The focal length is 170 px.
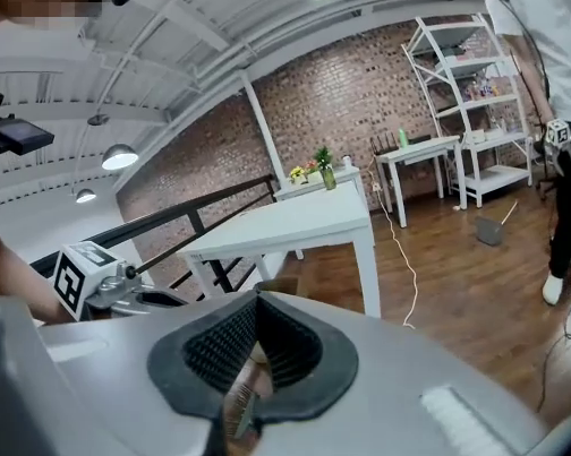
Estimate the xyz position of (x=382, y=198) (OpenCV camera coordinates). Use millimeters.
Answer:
(1160, -331, 1919)

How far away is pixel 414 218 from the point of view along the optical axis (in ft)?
5.07

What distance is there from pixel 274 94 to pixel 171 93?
167.0cm

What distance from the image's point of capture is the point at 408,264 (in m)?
1.08

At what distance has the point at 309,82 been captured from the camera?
5.223ft

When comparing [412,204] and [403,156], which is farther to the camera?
[412,204]

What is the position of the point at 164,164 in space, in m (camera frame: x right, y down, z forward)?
(-2.264, -1.183, 2.614)

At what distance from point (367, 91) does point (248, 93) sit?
139.3 centimetres

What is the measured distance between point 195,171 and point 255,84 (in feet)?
5.34

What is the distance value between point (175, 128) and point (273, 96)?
5.915ft

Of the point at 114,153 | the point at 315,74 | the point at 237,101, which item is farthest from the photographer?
the point at 237,101

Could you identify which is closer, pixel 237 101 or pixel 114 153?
pixel 114 153

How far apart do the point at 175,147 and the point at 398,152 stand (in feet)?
10.60

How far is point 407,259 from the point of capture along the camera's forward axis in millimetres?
1127

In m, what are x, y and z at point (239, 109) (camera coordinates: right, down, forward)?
(-0.579, -1.588, 1.912)

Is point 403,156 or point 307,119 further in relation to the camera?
point 307,119

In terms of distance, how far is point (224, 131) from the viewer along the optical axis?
208.7 centimetres

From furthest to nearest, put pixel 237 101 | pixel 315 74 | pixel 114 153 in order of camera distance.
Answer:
pixel 237 101 > pixel 315 74 > pixel 114 153

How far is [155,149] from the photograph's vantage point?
252.0 centimetres

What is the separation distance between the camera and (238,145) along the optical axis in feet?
6.95

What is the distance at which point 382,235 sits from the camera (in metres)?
1.54

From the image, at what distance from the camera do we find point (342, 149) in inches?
71.98

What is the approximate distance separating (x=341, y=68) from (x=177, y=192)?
320.5cm
